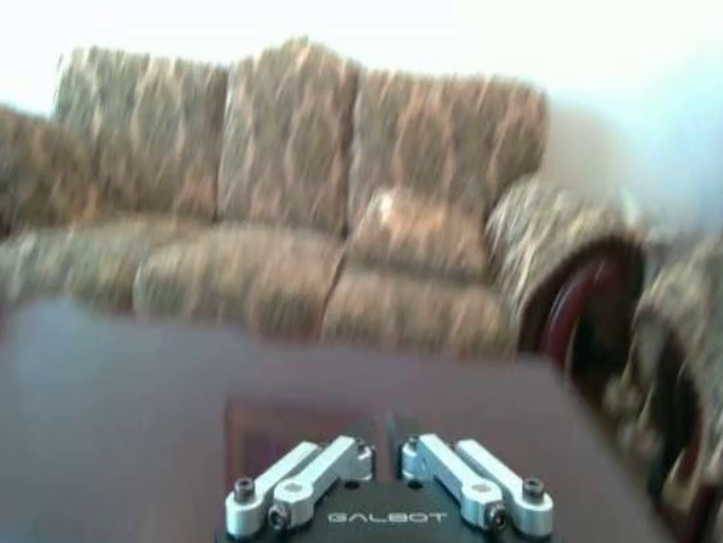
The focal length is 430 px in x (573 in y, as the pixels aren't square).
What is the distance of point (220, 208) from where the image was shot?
1.776 m

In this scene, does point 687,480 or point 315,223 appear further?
point 315,223

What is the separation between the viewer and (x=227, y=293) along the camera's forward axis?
3.894 ft

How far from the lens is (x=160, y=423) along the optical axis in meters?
0.569

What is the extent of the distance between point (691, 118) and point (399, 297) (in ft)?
5.234

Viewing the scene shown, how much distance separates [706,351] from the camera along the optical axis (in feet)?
2.934

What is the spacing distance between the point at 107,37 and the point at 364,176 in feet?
4.501

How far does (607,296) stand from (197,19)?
1.879 m

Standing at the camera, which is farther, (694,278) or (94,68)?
(94,68)

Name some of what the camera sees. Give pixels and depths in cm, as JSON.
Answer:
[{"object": "table", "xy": [97, 416], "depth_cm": 56.6}]

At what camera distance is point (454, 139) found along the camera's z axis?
1.676 metres

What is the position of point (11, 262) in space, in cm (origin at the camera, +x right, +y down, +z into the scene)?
(-105.6, -2.0, 125.7)

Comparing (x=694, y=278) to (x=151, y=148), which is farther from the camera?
(x=151, y=148)

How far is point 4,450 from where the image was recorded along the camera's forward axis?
492mm

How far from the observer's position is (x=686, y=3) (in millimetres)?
1838

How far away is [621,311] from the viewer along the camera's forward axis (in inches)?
45.53

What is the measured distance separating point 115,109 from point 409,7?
1.293 m

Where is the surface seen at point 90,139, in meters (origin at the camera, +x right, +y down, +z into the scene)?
(-1.138, -0.414, 1.776)
